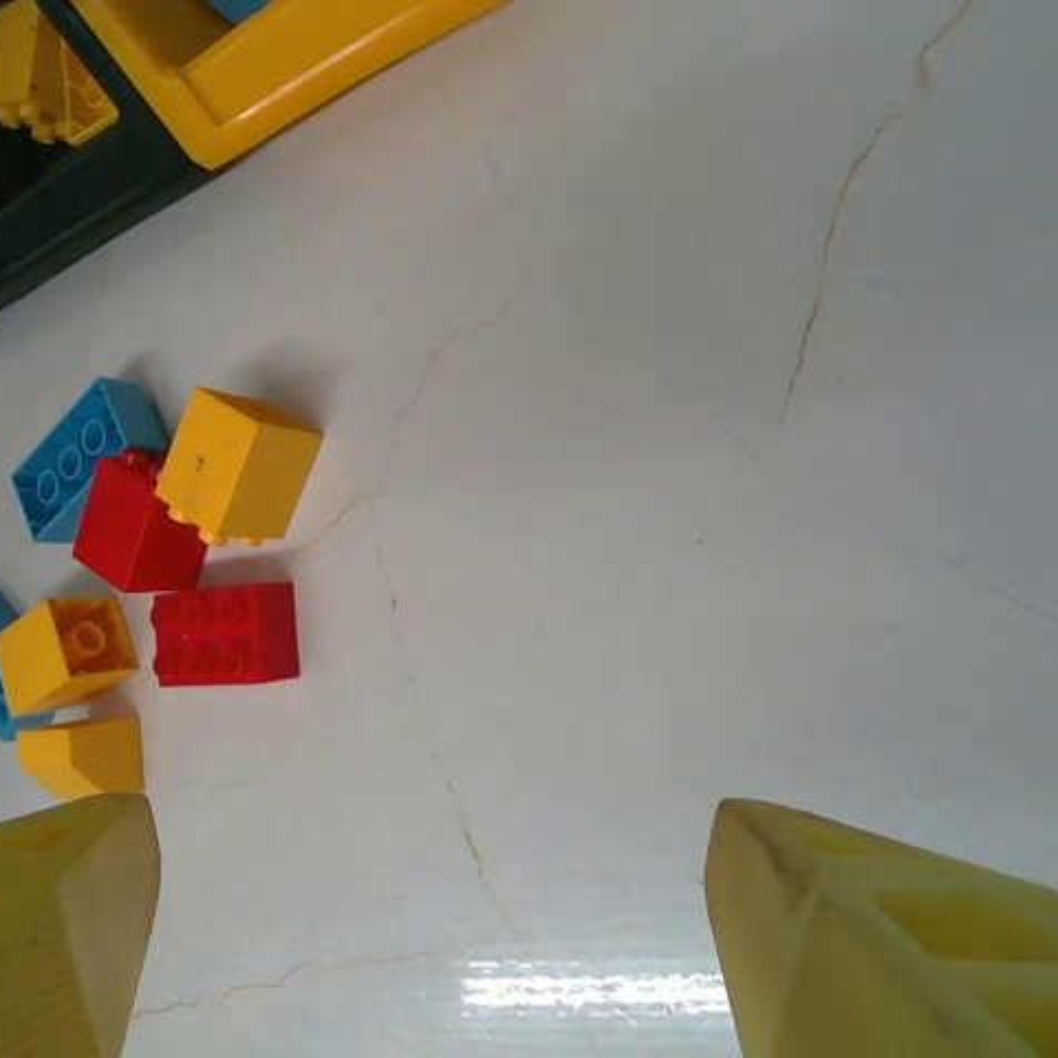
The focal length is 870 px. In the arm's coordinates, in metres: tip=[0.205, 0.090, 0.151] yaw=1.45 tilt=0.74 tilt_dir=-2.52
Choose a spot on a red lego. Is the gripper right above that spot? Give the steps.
Red lego: at (221, 638)
Going straight down, the gripper lands at: (732, 693)
Offset right in the image ~ -0.155 m
Offset up in the image ~ 0.008 m
Image right, in the arm's axes = (cos(yaw), sin(yaw)) = (cos(1.45), sin(1.45)) = (0.121, 0.993)
Image up, in the arm's axes = (-sin(yaw), cos(yaw)) = (-0.993, 0.121)
Move = offset right * image right + offset up * image up = -0.155 * (0.121, 0.993) + 0.008 * (-0.993, 0.121) = (-0.027, -0.153) m
Target = tip + move = (0.205, 0.090) + (-0.027, -0.153) = (0.178, -0.063) m
Length of the move = sqrt((-0.027)**2 + (-0.153)**2) = 0.155 m
Lined up (within 0.02 m)? 0.155 >= 0.02, so no
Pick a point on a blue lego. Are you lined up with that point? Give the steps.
Blue lego: at (113, 417)
Going straight down, the gripper lands at: (732, 693)
Offset right in the image ~ -0.205 m
Offset up in the image ~ 0.084 m
Image right, in the arm's axes = (cos(yaw), sin(yaw)) = (cos(1.45), sin(1.45)) = (0.121, 0.993)
Image up, in the arm's axes = (-sin(yaw), cos(yaw)) = (-0.993, 0.121)
Move = offset right * image right + offset up * image up = -0.205 * (0.121, 0.993) + 0.084 * (-0.993, 0.121) = (-0.108, -0.193) m
Target = tip + move = (0.205, 0.090) + (-0.108, -0.193) = (0.097, -0.103) m
Length of the move = sqrt((-0.108)**2 + (-0.193)**2) = 0.221 m
Lined up (within 0.02 m)? 0.221 >= 0.02, so no
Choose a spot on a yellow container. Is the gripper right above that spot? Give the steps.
Yellow container: at (221, 82)
Going straight down, the gripper lands at: (732, 693)
Offset right in the image ~ -0.135 m
Offset up in the image ~ 0.176 m
Image right, in the arm's axes = (cos(yaw), sin(yaw)) = (cos(1.45), sin(1.45)) = (0.121, 0.993)
Image up, in the arm's axes = (-sin(yaw), cos(yaw)) = (-0.993, 0.121)
Move = offset right * image right + offset up * image up = -0.135 * (0.121, 0.993) + 0.176 * (-0.993, 0.121) = (-0.191, -0.113) m
Target = tip + move = (0.205, 0.090) + (-0.191, -0.113) = (0.014, -0.023) m
Length of the move = sqrt((-0.191)**2 + (-0.113)**2) = 0.222 m
Lined up (within 0.02 m)? 0.222 >= 0.02, so no
